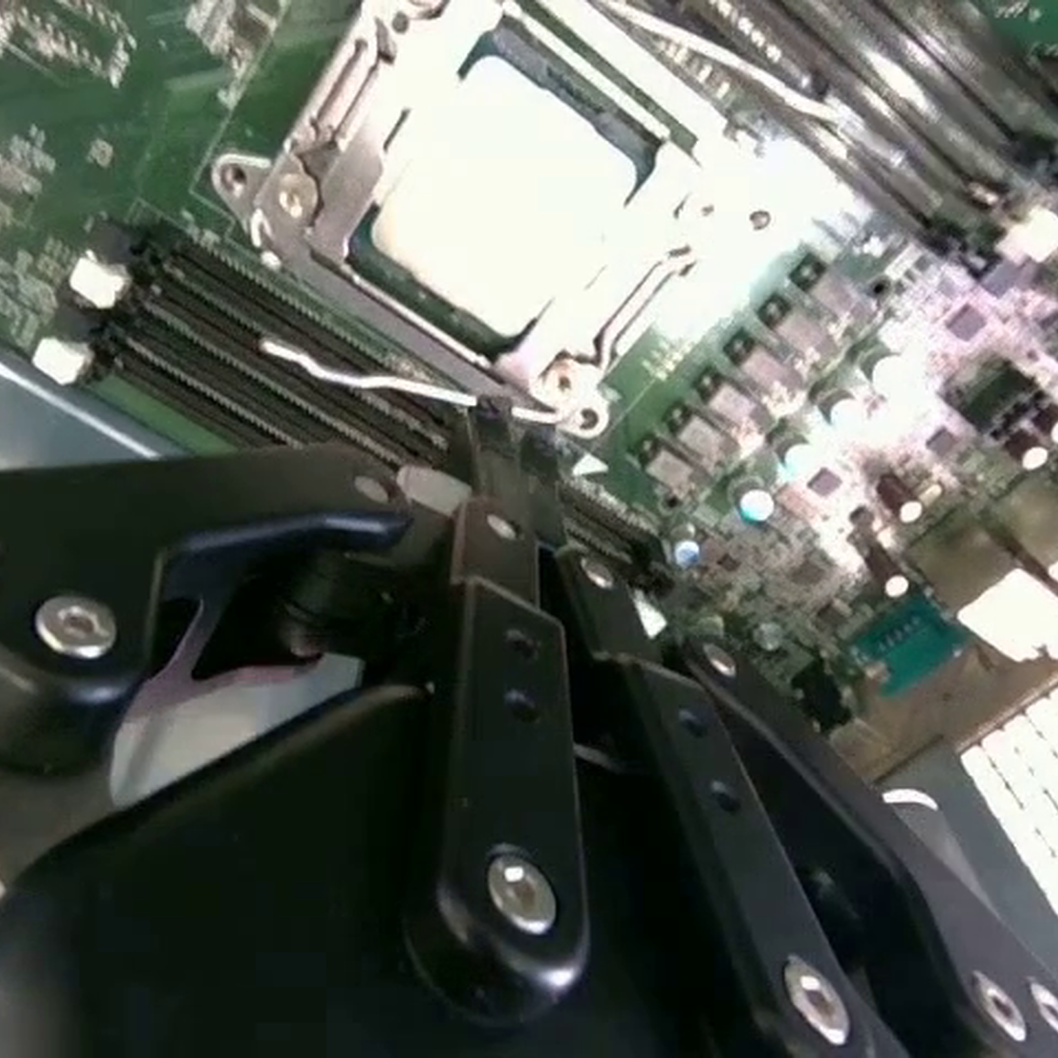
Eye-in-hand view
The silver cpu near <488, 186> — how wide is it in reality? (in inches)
~1.6 in
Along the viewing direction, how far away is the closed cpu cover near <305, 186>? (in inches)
~6.9 in
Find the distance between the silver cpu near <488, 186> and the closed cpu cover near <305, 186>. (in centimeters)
~3.7 cm
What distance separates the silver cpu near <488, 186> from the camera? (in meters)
~0.172 m
